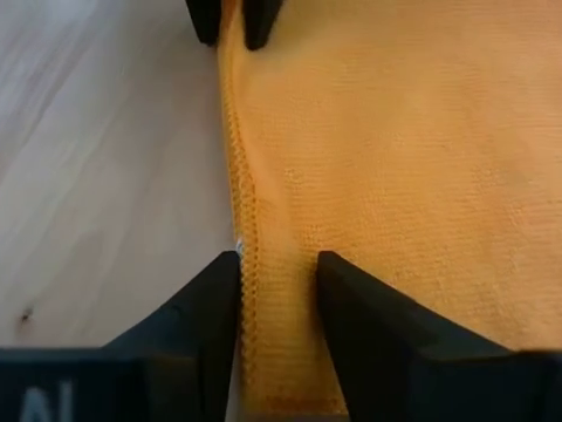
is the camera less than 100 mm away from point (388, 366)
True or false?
true
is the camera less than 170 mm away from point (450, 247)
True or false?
true
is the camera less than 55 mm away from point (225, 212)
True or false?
false
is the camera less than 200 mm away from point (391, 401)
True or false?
true
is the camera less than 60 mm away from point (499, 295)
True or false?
false
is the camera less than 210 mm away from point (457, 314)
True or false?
true
